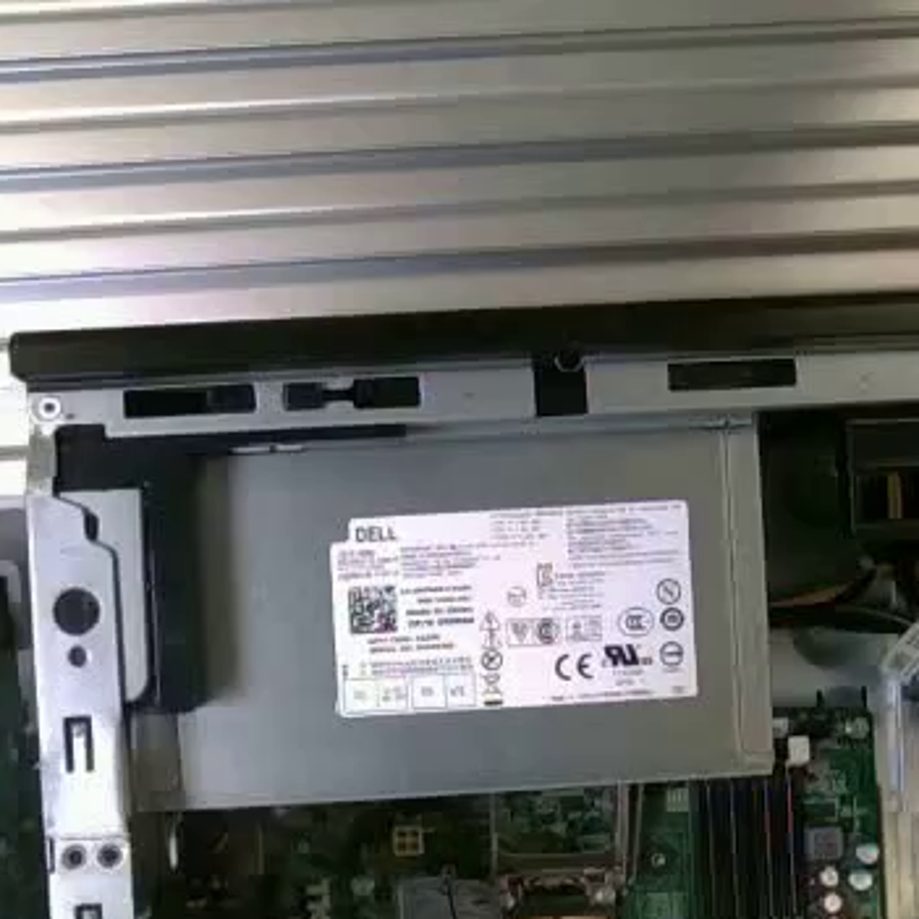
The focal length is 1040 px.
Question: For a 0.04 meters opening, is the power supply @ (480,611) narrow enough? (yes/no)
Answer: no

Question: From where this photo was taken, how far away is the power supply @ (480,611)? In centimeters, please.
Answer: 22.3 centimeters

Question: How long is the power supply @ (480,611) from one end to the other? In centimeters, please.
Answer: 12.1 centimeters

